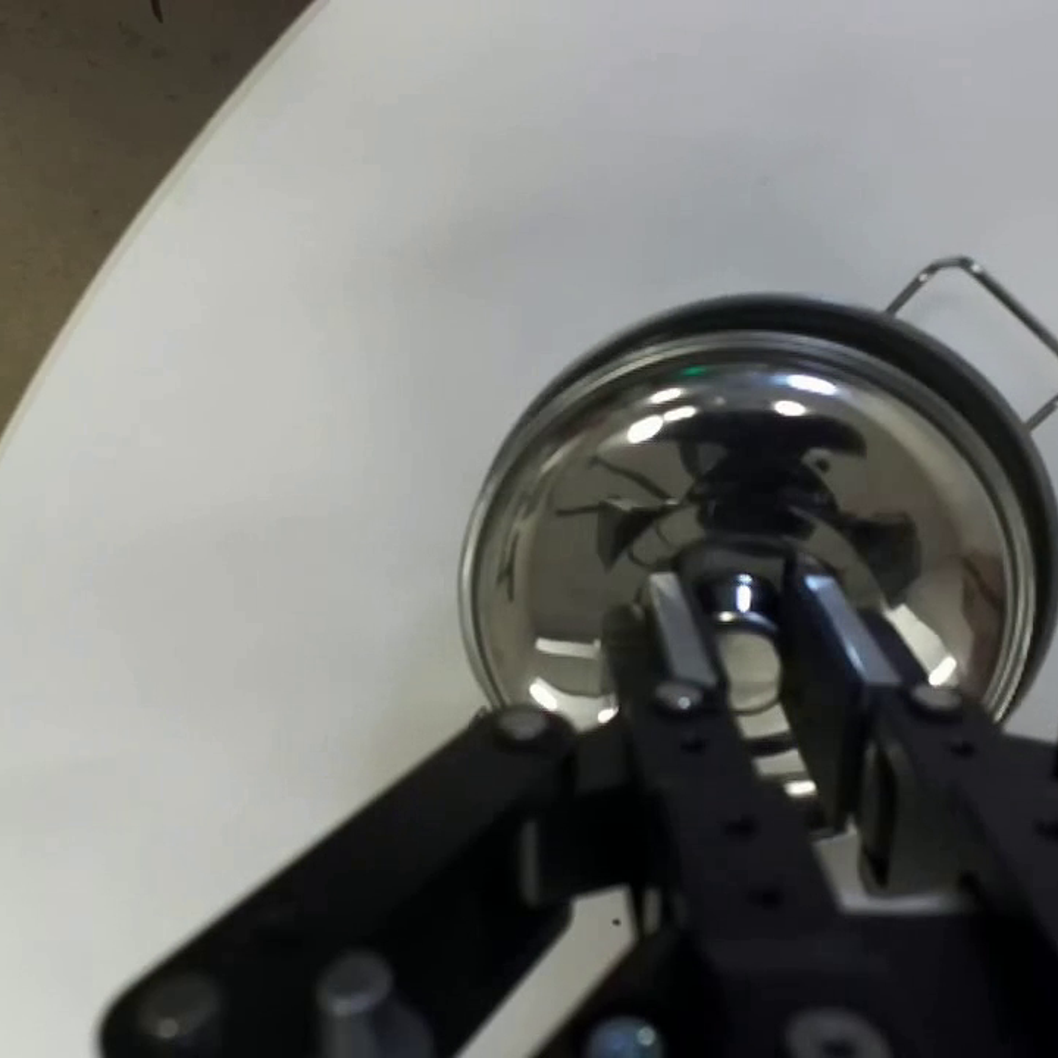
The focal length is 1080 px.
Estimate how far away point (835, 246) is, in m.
0.206
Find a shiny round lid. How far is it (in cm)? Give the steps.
Position in the image: (751, 438)
Edge pixels: (468, 533), (1027, 517)
Span in the image = √((1027 − 468)² + (533 − 517)²) = 559 px
Physical span ≈ 9.2 cm
Distance from the camera = focal length × physical span / span in the image = 1080 × 9.2 / 559 = 17.8 cm
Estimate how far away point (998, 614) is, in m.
0.179
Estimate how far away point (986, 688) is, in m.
0.183
